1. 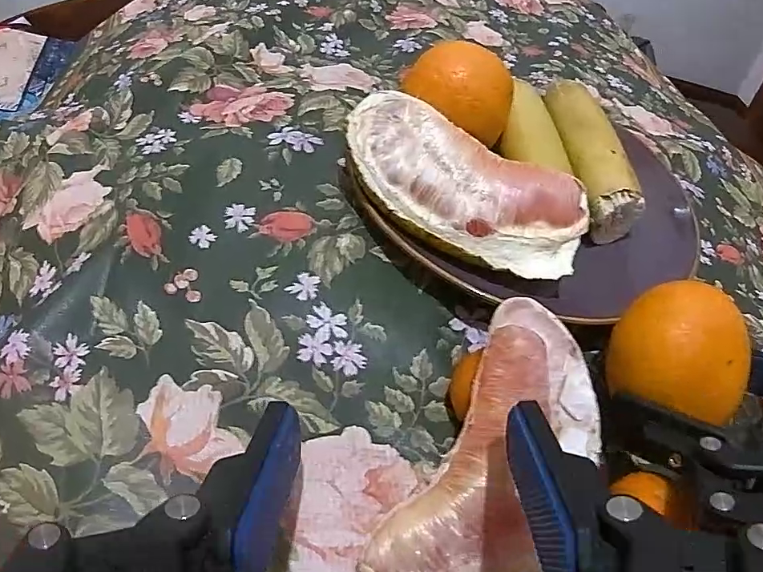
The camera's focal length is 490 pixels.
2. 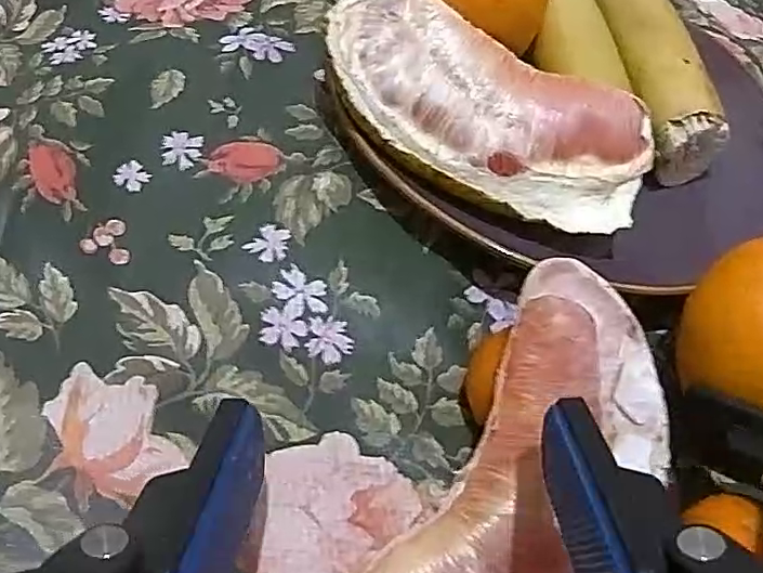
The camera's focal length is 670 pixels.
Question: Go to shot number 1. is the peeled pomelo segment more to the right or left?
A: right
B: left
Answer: A

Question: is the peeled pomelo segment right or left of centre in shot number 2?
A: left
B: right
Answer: B

